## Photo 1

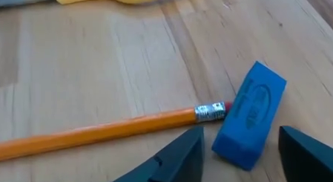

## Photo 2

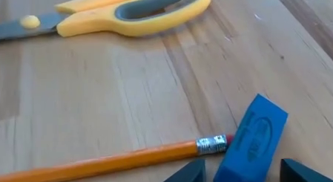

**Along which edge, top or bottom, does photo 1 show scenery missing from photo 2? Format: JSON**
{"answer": "bottom"}

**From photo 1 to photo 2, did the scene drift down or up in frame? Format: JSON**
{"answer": "down"}

